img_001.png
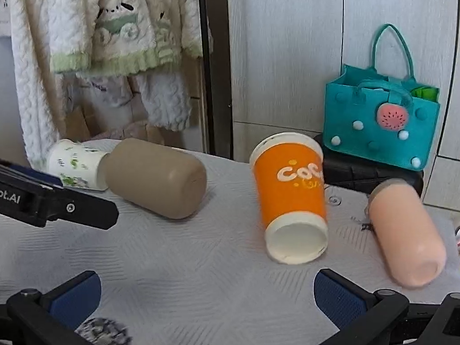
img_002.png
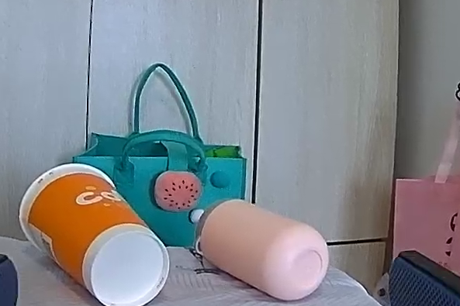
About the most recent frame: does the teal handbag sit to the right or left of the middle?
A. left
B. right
A. left
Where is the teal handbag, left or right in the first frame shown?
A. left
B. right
B. right
